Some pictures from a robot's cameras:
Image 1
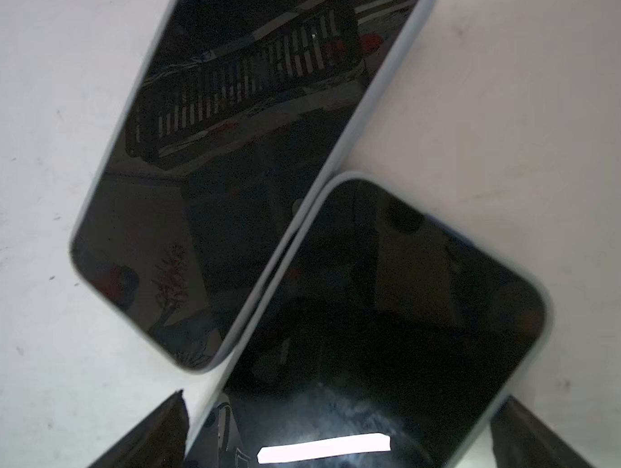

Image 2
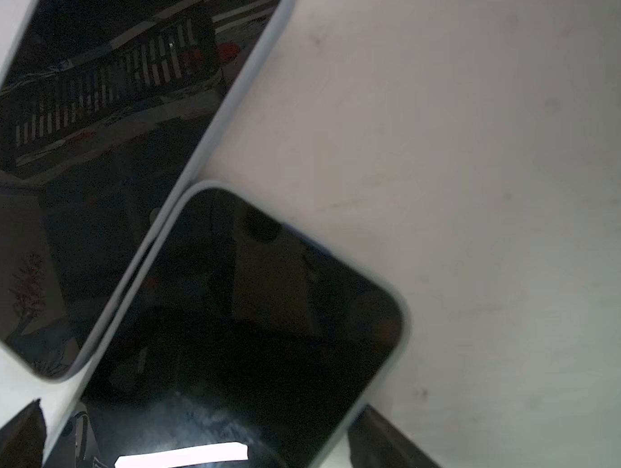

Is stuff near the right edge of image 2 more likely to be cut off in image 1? Yes.
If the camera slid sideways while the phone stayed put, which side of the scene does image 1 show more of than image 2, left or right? Left.
